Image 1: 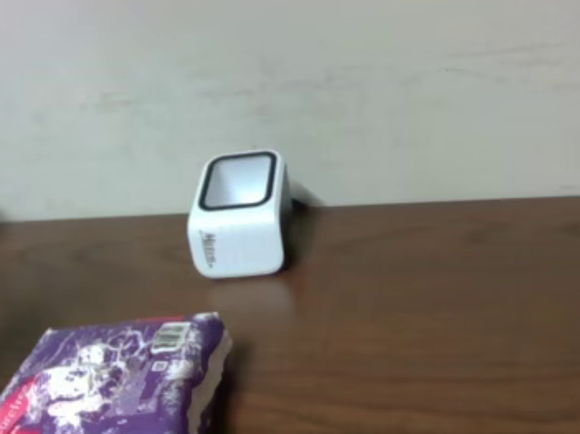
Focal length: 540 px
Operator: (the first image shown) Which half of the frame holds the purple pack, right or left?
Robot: left
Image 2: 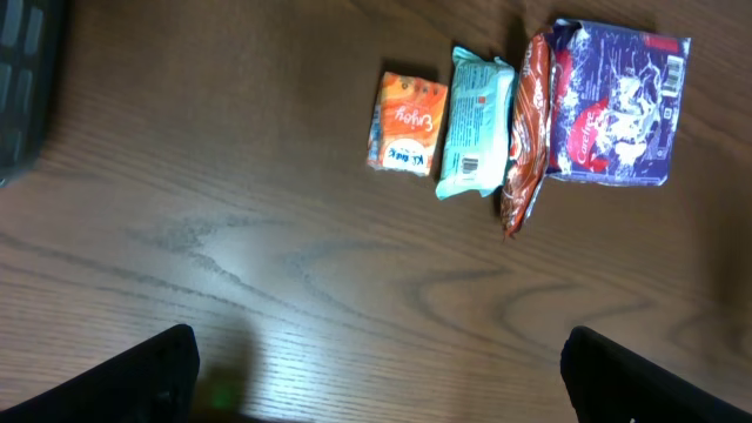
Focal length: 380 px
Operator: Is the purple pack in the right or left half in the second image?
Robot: right
